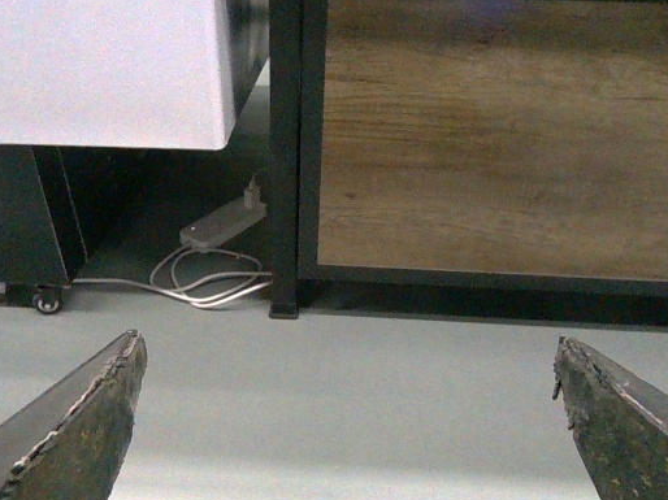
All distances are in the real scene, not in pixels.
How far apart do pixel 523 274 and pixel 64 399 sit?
0.812m

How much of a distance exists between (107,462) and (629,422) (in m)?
0.084

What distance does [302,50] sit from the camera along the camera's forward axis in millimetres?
645

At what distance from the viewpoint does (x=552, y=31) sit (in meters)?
0.628

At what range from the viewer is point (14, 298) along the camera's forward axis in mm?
891

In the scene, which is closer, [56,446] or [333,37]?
[56,446]

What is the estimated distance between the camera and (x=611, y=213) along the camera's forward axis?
76.4cm

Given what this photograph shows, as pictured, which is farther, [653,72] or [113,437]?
[653,72]

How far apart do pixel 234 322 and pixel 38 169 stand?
1.280 ft

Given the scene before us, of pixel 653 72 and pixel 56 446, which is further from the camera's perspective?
pixel 653 72

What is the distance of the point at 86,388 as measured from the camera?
0.077 metres

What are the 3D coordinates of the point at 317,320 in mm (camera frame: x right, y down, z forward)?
(-29, 120, 888)

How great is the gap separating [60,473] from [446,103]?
2.207 feet

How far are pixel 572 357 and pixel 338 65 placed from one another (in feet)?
2.017

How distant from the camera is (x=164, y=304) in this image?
0.908 m

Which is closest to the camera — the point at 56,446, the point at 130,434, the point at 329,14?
the point at 56,446

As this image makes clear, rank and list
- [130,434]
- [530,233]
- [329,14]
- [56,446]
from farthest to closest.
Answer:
[530,233]
[329,14]
[130,434]
[56,446]

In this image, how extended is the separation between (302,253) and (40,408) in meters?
0.743

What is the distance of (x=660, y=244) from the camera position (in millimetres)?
791

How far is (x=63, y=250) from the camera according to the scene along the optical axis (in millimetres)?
828

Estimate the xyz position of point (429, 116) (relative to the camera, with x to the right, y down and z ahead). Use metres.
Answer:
(0.125, -0.176, 0.688)

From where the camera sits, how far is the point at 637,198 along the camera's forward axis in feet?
2.458

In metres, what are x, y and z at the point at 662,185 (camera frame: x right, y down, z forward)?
(0.454, -0.090, 0.739)
